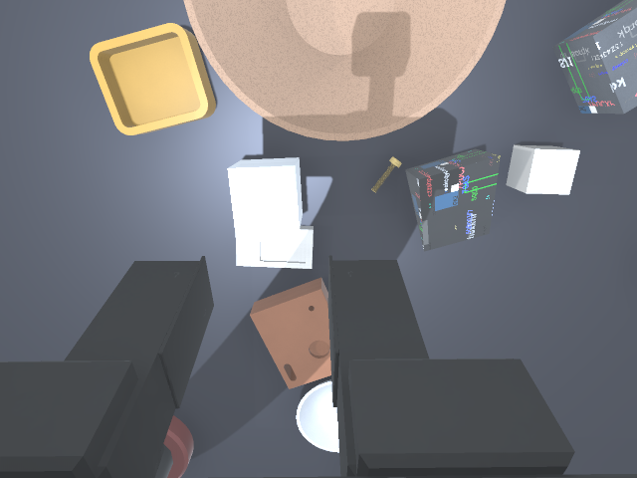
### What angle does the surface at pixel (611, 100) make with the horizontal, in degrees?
90

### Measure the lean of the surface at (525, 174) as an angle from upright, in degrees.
1

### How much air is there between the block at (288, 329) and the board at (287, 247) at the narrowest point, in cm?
1.5

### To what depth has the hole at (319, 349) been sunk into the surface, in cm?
0.4

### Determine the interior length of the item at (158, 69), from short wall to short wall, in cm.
6.1

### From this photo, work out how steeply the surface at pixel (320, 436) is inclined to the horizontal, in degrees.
55

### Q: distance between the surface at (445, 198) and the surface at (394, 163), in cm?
4.7

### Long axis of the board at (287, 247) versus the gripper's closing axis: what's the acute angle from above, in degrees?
2

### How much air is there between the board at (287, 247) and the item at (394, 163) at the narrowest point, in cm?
5.7

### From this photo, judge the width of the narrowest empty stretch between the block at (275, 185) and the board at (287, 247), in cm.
0.7

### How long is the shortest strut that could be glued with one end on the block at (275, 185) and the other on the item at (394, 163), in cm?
5.7

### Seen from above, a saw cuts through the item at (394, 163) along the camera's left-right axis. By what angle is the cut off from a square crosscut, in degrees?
33

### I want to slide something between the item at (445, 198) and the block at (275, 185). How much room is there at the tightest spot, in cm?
8.5

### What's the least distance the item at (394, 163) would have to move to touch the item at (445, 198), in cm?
0.7

